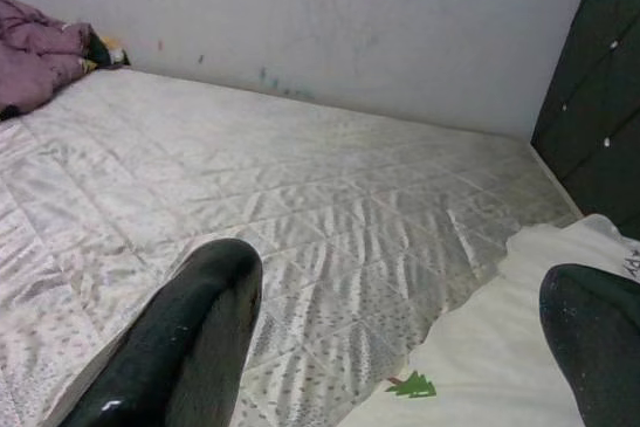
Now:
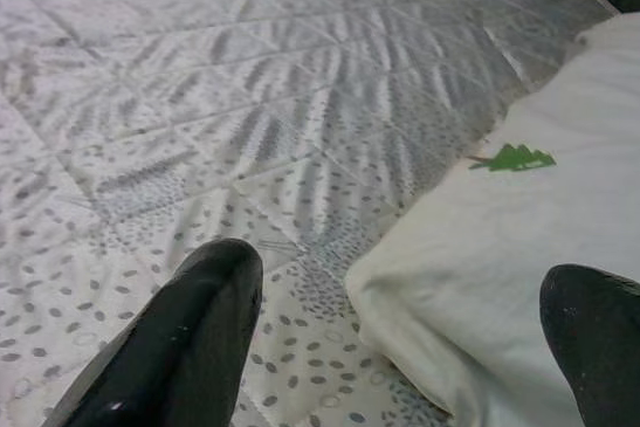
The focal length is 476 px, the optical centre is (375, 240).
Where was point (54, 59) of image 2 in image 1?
[114, 268]
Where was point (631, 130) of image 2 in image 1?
[491, 371]
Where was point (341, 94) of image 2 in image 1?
[322, 289]
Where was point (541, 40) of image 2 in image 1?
[492, 223]
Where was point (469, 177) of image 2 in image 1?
[384, 397]
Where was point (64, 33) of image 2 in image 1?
[123, 242]
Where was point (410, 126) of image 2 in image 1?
[372, 319]
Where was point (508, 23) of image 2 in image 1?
[467, 208]
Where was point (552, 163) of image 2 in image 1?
[434, 394]
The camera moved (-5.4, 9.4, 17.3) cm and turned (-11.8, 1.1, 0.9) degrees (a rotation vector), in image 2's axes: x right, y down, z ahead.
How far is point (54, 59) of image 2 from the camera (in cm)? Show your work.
In image 1: (114, 268)
Lens distortion: small
Corrected for the turn = (114, 268) rotated by (11.8, -1.1, -0.9) degrees = (99, 173)
Shift in y = 173 - 59 = 114 px
Pixels from centre = 173 - 240 = -67 px
Depth = (focal length * move down - pixels from centre * move ahead) / shift = (476 * 9.4 - (-67) * 17.3) / 114 = (4474.4 - (-1159.1)) / 114 = 5633.5 / 114 = 49.4 cm
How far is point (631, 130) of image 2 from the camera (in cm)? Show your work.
In image 1: (491, 371)
Lens distortion: small
Corrected for the turn = (491, 371) rotated by (11.8, -1.1, -0.9) degrees = (479, 268)
Shift in x = 479 - 631 = -152 px
Pixels from centre = 479 - 375 = 104 px
Depth = (focal length * move right - pixels from centre * move ahead) / shift = (476 * (-5.4) - 104 * 17.3) / (-152) = (-2570.4 - 1799.2) / (-152) = -4369.6 / (-152) = 28.7 cm
